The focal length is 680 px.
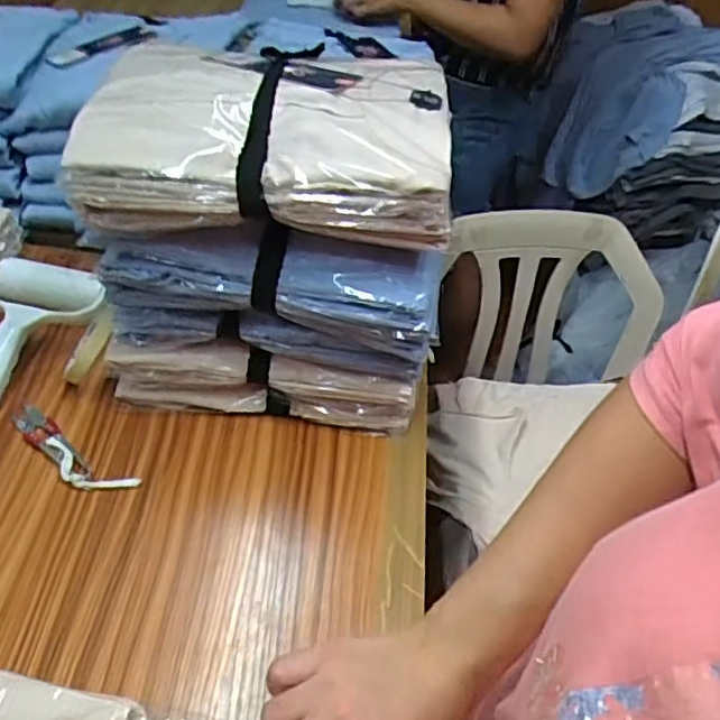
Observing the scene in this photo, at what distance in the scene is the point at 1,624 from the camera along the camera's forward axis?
46.4 cm

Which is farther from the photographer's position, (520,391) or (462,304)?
(462,304)

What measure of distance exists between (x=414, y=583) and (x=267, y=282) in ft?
0.84

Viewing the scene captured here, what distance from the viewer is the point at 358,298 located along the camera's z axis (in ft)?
1.62

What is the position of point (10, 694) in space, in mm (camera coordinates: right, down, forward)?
(-212, 203, 415)

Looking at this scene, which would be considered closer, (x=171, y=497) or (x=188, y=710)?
(x=188, y=710)

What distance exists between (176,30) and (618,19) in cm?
135.7

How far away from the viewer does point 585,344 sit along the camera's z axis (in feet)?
5.61

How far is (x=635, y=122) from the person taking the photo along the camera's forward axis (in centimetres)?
147.6

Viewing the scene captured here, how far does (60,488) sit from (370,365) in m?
0.27

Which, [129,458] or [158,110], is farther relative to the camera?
[129,458]

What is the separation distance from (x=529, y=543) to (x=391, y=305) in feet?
0.63

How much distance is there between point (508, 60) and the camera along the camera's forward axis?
3.615 ft

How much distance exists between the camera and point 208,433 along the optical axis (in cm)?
58.5

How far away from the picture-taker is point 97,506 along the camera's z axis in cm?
53.7

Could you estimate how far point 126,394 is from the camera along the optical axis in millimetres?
586

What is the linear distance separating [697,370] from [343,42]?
0.57 metres

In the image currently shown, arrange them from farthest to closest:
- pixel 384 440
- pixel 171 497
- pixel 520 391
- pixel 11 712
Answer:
pixel 520 391 > pixel 384 440 > pixel 171 497 > pixel 11 712

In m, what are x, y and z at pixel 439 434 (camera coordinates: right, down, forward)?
(0.108, 0.102, 0.929)

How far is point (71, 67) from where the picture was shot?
701 mm

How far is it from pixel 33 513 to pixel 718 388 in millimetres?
482

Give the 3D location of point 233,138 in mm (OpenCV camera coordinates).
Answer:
(-84, -148, 457)

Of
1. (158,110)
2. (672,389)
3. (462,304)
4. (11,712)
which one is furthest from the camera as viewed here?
(462,304)
